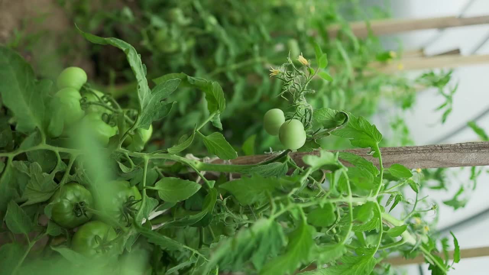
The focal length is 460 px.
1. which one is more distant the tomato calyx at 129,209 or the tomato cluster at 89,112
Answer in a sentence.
The tomato cluster lies farther out.
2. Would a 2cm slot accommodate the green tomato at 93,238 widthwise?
no
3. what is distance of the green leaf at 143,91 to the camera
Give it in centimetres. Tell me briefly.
Estimated at 49.7cm.
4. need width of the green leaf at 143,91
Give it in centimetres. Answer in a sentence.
I'd put it at 4.7cm.
